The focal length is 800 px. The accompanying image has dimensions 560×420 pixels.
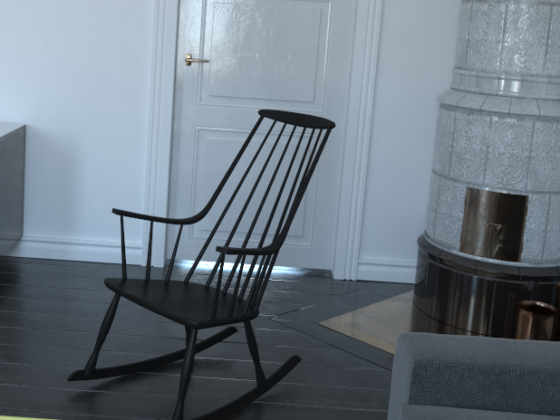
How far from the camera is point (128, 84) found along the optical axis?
4.11 m

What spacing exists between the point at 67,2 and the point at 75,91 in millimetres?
467

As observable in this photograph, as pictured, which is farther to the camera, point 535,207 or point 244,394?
point 535,207

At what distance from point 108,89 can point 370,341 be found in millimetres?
1845

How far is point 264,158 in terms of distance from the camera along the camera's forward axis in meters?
4.30

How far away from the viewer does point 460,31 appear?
12.4 ft

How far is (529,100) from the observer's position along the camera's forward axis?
3580 mm

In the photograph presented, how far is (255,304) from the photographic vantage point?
2.88 metres

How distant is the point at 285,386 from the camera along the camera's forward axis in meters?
3.08

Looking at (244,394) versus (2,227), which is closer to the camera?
(244,394)

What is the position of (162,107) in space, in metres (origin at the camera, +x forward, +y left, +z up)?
(4.12, 0.61, 0.54)

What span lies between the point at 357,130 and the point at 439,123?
47 centimetres

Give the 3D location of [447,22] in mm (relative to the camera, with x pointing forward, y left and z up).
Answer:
(4125, -861, 971)

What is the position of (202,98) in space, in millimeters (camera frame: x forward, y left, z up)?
(4211, 413, 597)

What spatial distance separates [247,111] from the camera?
4.23m

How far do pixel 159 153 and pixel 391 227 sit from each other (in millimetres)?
1307

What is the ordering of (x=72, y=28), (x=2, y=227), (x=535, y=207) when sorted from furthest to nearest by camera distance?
1. (x=2, y=227)
2. (x=72, y=28)
3. (x=535, y=207)

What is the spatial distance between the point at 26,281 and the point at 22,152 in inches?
228

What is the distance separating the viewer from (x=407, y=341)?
7.71 ft

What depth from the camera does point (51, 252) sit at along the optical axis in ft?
14.1

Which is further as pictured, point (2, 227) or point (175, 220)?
point (2, 227)

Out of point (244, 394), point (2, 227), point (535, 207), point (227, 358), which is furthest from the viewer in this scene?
point (2, 227)

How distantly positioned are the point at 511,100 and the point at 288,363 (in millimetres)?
1541
